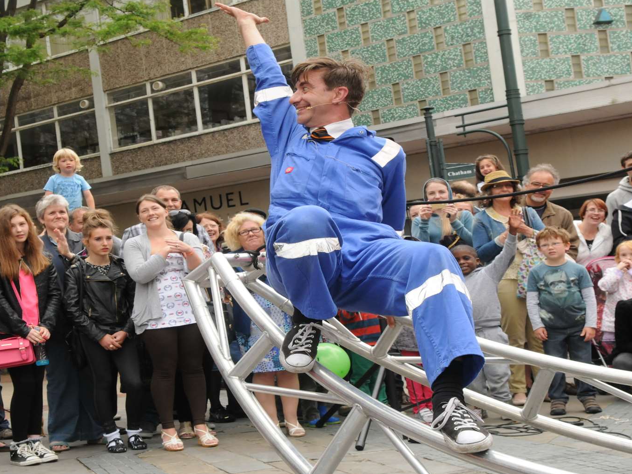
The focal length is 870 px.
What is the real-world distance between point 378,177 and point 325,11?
17965 mm

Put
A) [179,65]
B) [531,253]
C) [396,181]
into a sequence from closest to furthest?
[396,181]
[531,253]
[179,65]

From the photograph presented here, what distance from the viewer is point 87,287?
6.62 m

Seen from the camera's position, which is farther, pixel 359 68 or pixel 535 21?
pixel 535 21

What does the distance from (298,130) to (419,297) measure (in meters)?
1.16

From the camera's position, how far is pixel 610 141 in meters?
19.0

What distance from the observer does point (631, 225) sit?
848 centimetres

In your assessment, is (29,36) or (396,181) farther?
(29,36)

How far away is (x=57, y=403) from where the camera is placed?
656cm

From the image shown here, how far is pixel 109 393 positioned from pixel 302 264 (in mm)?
3619

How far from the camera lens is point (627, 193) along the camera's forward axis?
8.82m

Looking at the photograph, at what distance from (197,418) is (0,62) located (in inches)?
589

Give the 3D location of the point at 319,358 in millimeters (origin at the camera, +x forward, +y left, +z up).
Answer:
(6283, -28, -877)

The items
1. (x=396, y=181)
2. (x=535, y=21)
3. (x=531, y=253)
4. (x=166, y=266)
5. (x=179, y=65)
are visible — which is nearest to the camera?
(x=396, y=181)

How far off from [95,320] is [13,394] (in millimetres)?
805

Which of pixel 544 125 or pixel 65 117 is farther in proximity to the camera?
pixel 65 117

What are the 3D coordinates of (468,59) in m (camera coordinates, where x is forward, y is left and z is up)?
(19.37, -3.36, 3.93)

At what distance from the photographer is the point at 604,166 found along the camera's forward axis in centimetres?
1914

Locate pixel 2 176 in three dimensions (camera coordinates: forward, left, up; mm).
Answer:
(25812, 9497, 1823)

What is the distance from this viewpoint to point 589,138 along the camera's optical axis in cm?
1926

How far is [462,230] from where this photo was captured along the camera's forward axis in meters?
7.81

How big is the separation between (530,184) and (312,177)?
15.2ft

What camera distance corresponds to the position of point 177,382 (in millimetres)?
7107
